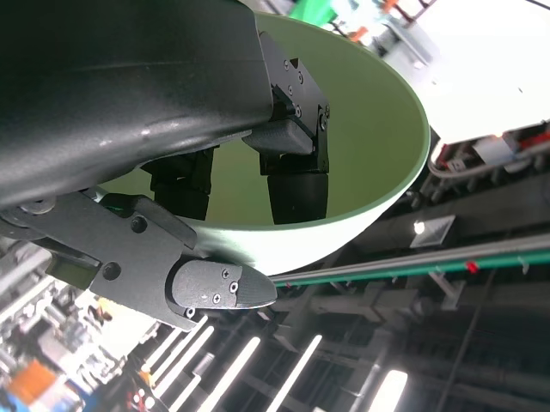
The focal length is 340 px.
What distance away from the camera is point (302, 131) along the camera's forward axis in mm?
119

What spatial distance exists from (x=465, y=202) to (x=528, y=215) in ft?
2.93

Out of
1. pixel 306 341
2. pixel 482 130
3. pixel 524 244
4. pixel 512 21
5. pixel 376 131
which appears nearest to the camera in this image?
pixel 376 131

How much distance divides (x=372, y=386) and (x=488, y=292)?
1.62 m

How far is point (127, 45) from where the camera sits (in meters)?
0.06

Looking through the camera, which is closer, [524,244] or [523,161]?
[524,244]

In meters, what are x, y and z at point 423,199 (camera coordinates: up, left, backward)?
(0.116, -2.242, -5.262)

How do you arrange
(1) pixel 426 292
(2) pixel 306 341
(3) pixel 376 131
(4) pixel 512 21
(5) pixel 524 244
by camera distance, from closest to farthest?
(3) pixel 376 131 < (4) pixel 512 21 < (5) pixel 524 244 < (1) pixel 426 292 < (2) pixel 306 341

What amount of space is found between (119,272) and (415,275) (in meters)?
4.47

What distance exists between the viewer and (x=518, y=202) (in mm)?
3717

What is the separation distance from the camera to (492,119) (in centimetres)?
197.2

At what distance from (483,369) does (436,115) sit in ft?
7.78

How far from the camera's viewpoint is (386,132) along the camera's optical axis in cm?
20.5

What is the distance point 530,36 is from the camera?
58.49 inches

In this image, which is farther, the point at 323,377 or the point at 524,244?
the point at 323,377

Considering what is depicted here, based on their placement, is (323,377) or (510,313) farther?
(323,377)

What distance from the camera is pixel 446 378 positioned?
3.16 metres

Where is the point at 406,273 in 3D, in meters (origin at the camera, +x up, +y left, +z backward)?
(-0.799, -1.512, -4.008)

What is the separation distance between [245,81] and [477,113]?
234.7 centimetres

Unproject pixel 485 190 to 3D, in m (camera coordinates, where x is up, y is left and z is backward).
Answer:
(0.225, -2.739, -4.432)

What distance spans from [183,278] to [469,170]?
5525 mm

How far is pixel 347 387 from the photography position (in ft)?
12.47

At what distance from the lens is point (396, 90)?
197mm
